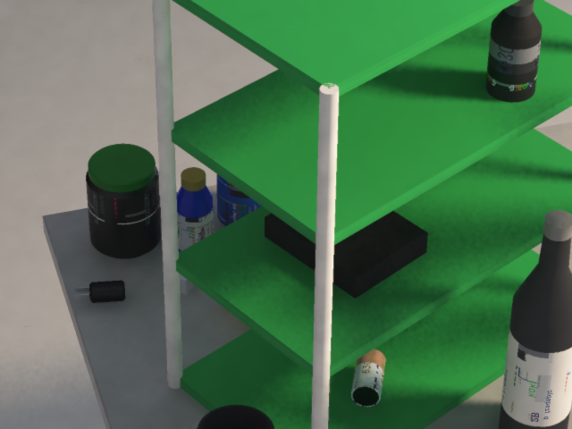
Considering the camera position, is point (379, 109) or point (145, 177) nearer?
point (379, 109)

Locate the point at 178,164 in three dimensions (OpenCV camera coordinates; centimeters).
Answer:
(-21.0, -9.7, 376.0)

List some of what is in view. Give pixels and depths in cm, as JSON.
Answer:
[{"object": "charger", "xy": [103, 291], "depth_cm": 229.6}, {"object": "bottle", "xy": [194, 208], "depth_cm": 231.3}]

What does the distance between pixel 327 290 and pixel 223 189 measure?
53.6cm

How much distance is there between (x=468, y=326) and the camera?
7.420ft

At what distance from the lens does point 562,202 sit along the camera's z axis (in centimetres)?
216.3

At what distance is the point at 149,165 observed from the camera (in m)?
2.32

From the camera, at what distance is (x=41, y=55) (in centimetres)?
404.4

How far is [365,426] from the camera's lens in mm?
2134

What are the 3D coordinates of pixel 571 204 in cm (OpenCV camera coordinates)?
(31.9, -1.2, 216.1)

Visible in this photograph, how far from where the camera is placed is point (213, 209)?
244.8 centimetres

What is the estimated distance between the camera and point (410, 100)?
6.603ft

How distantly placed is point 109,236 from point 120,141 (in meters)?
1.49

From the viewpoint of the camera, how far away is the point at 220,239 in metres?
2.11

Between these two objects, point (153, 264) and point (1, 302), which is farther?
point (1, 302)

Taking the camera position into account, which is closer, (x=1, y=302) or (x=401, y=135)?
(x=401, y=135)

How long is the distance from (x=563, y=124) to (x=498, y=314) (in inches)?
16.31

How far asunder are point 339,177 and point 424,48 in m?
0.18
